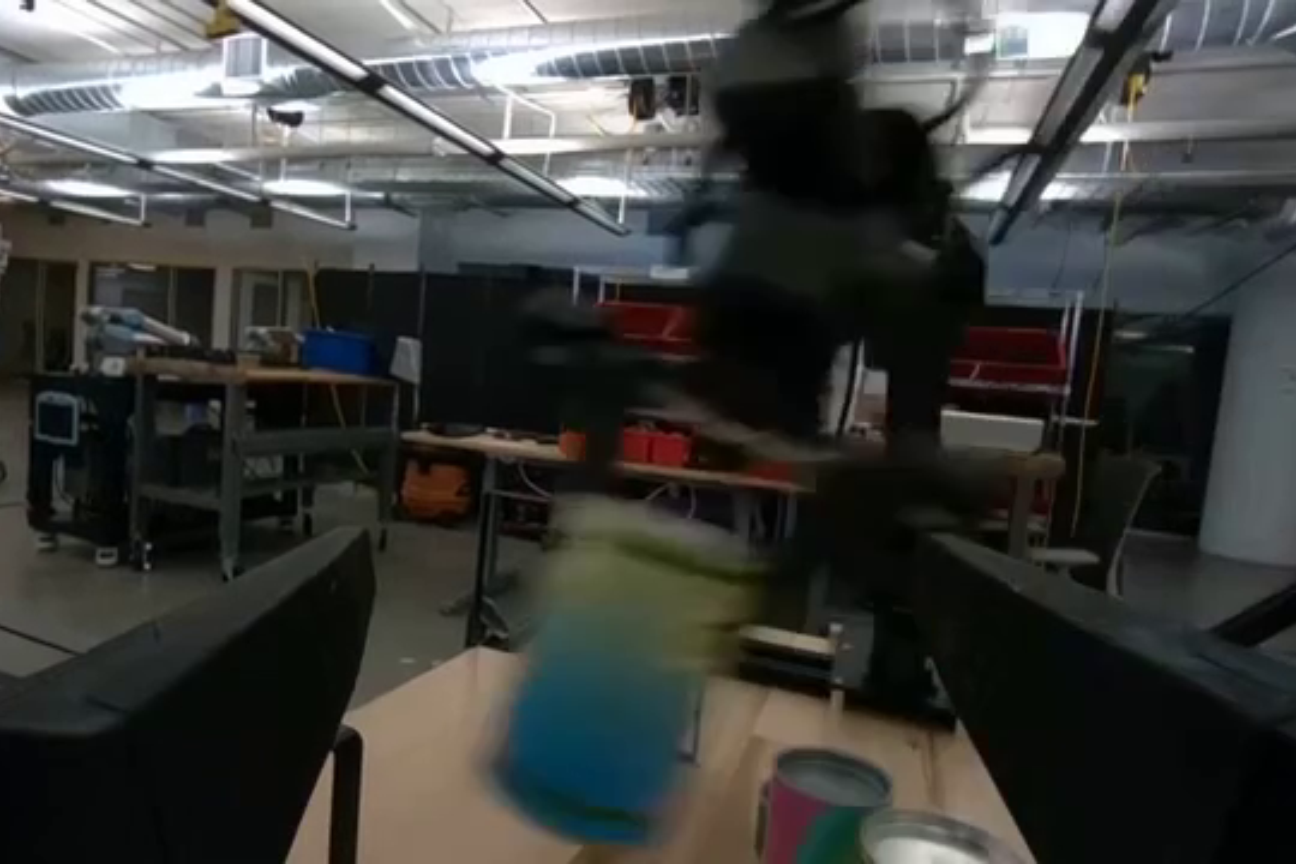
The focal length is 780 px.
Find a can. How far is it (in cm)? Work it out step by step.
Position in the image: (829, 788)
Edge pixels: (766, 806), (884, 806)
Size in pixels = 884 - 766 = 118 px
True size ≈ 6.2 cm
Distance = focal length · true size / size in pixels = 780 · 6.2 / 118 = 41.0 cm
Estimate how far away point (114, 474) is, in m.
3.600
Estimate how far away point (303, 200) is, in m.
4.964
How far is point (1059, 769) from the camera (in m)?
0.081
